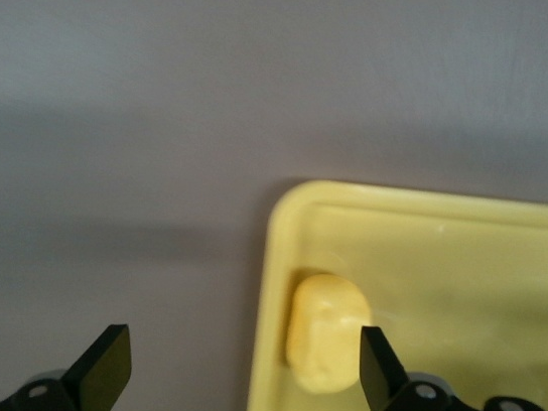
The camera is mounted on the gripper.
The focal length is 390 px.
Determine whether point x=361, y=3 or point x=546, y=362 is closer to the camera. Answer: point x=361, y=3
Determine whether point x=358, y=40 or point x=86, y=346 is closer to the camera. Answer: point x=358, y=40
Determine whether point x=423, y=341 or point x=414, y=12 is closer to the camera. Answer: point x=414, y=12
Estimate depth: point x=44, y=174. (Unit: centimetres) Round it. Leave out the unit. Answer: 28
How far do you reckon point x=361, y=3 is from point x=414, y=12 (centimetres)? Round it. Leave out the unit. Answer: 3
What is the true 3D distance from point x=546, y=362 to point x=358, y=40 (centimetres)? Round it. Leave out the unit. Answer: 29
